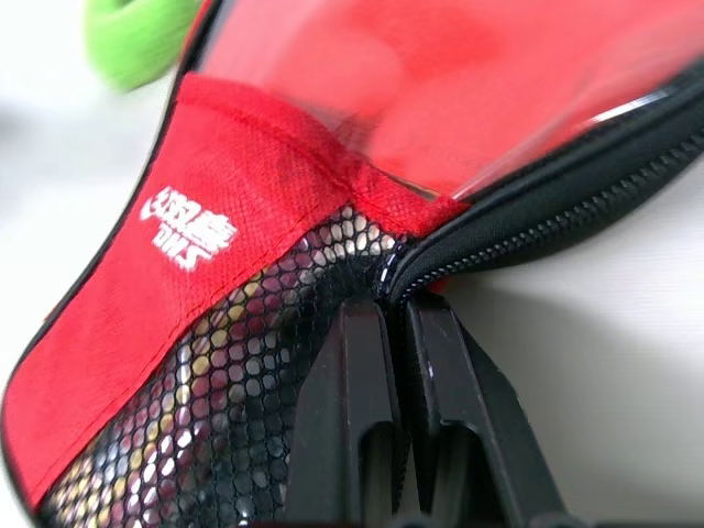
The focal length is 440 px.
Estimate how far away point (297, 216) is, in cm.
9.7
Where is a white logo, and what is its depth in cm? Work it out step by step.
Pixel: (191, 233)
Edge pixels: (164, 253), (200, 206)
Span in pixels = √((200 - 164)² + (253 - 206)²) = 59 px
True span ≈ 1.5 cm
Distance from the camera = focal length · true span / span in pixels = 440 · 1.5 / 59 = 11.2 cm
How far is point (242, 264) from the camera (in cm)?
9.7
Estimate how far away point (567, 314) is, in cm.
8.8
